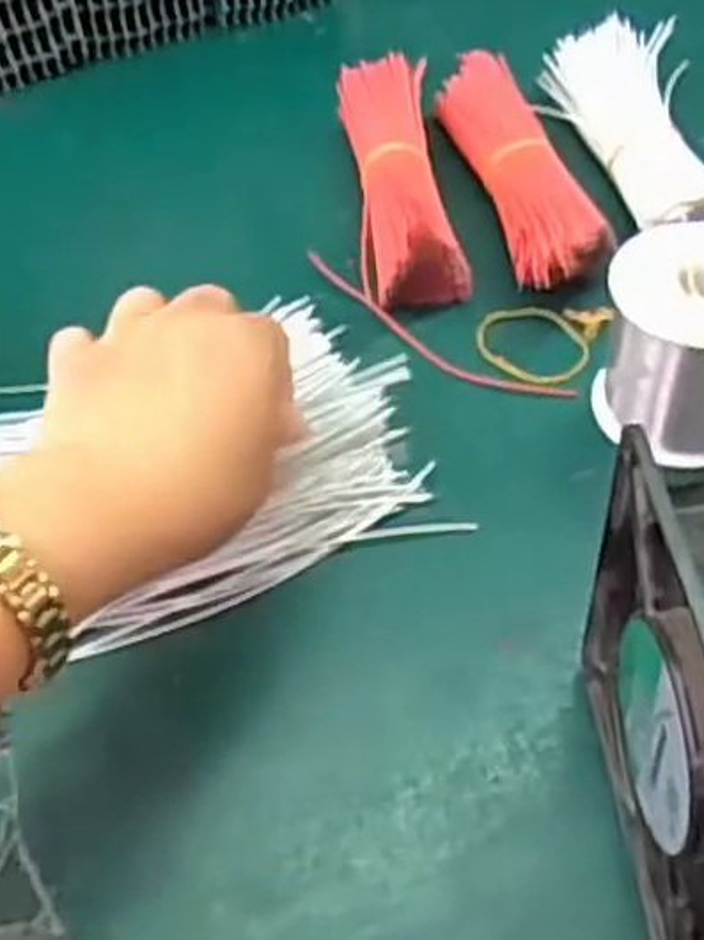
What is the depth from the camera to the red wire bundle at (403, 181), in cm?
52.8
